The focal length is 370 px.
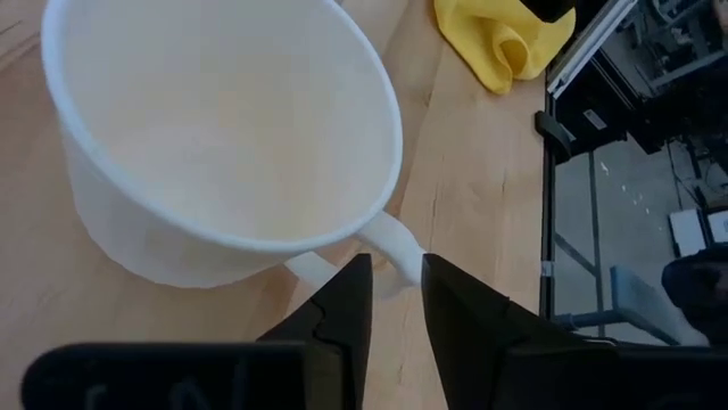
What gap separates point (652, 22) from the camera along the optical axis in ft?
12.786

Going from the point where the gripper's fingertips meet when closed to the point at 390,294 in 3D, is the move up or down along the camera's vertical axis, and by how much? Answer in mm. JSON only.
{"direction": "down", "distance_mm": 30}

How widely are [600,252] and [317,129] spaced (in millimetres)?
2706

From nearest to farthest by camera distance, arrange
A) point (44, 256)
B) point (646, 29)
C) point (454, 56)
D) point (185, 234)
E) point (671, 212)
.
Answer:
point (185, 234) < point (44, 256) < point (454, 56) < point (671, 212) < point (646, 29)

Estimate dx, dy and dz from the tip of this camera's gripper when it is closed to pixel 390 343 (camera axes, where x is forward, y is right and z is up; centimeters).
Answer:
(9.5, 0.3, -5.6)

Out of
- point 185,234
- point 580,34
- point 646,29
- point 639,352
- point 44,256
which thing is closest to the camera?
point 639,352

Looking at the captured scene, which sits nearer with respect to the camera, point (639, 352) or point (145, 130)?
point (639, 352)

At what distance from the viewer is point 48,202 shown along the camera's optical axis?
135 millimetres

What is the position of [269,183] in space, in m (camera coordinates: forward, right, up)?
(0.155, -0.041, 0.010)

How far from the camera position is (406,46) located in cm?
29.3

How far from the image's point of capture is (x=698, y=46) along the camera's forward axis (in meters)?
3.382

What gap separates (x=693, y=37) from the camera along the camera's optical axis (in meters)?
3.480

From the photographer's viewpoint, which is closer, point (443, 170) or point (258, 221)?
point (258, 221)

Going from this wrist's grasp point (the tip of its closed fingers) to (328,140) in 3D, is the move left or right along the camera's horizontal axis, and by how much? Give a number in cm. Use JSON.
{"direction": "left", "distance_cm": 2.4}

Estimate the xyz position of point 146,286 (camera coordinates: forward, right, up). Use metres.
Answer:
(0.145, -0.087, -0.031)

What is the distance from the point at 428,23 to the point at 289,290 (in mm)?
264

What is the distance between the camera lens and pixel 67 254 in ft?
0.438

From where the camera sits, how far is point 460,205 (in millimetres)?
274

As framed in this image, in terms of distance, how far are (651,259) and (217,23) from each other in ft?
11.600

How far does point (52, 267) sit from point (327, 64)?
12.1cm

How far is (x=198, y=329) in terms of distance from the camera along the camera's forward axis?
5.96 inches

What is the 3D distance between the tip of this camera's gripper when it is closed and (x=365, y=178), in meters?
0.030

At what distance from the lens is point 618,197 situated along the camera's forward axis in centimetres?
279.9

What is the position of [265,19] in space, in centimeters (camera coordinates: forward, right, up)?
(11.4, -3.2, 5.9)

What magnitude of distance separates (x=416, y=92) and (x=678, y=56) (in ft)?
14.808

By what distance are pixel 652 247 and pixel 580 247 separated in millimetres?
1191

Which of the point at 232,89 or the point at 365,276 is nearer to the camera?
the point at 365,276
